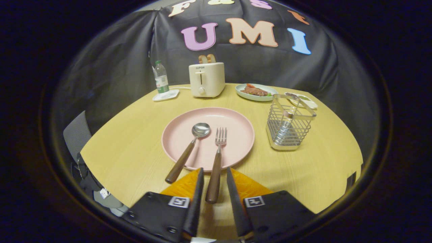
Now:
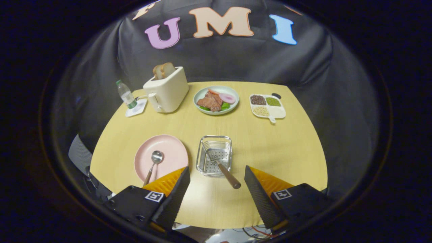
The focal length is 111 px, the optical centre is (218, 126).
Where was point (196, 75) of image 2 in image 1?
[227, 79]
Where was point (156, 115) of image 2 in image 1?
[191, 100]
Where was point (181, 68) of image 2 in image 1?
[223, 63]
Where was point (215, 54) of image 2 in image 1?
[246, 60]
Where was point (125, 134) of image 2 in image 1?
[148, 115]
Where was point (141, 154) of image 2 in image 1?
[175, 127]
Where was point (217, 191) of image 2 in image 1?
[293, 165]
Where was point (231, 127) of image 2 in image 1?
hidden
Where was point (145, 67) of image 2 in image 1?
[176, 66]
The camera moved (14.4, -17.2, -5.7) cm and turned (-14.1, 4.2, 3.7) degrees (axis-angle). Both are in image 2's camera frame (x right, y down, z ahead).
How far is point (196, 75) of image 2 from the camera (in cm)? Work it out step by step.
Match in image 1: (227, 79)
Lens distortion: too large to triangulate
Estimated depth: about 70.8 cm
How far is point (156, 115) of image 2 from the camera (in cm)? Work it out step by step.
Match in image 1: (191, 100)
Lens distortion: too large to triangulate
Estimated depth: about 47.6 cm
